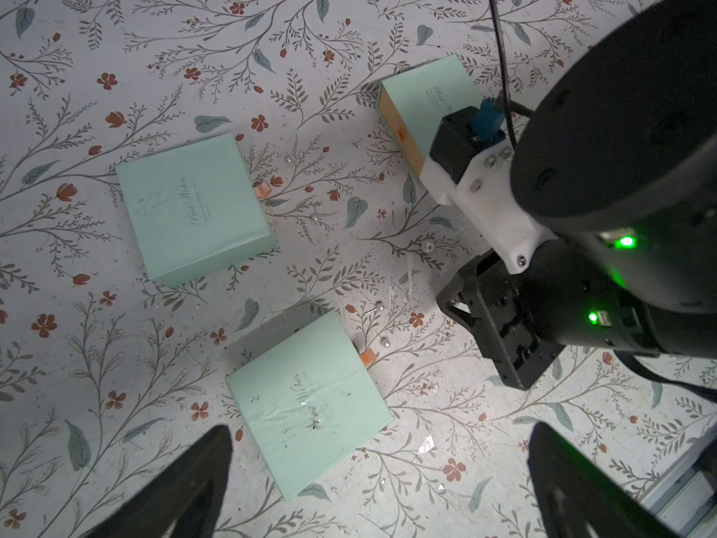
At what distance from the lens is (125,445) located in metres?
0.24

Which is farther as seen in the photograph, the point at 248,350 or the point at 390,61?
the point at 390,61

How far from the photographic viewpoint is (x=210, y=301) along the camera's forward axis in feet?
0.87

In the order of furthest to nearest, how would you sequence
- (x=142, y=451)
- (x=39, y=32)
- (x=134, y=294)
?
(x=39, y=32) > (x=134, y=294) > (x=142, y=451)

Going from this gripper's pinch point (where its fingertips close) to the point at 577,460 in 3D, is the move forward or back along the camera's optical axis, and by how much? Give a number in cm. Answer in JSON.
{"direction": "back", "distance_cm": 2.2}

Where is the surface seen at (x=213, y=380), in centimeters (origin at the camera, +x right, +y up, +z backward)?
(-11.6, -8.5, -25.3)

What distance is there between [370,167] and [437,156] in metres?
0.13

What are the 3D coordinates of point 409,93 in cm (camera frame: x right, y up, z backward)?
(5.0, 15.7, -28.6)

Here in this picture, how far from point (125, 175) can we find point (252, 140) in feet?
0.35

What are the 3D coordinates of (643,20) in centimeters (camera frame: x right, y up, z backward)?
(6.7, 5.4, -6.6)

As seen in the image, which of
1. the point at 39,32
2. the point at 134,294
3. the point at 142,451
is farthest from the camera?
the point at 39,32

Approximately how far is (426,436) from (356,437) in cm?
7.4

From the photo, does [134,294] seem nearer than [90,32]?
Yes

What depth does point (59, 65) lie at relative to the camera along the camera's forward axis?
11.71 inches

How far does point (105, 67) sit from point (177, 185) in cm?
16.1

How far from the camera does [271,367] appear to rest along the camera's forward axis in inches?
8.87

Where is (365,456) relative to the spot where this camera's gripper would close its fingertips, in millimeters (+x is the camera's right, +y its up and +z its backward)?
(1, -95, -155)

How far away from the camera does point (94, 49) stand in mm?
304

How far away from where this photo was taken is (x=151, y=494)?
7.1 centimetres

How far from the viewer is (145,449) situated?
23.9 cm

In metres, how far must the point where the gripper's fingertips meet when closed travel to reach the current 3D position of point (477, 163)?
0.14

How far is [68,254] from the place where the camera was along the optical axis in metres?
0.26

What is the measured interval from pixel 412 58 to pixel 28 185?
14.98 inches

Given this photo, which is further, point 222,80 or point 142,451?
point 222,80

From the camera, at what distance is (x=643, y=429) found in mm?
274

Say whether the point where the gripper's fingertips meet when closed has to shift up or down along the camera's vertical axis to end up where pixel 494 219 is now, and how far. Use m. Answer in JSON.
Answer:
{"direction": "up", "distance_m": 0.076}

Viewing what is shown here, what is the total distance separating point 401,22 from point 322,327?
0.34m
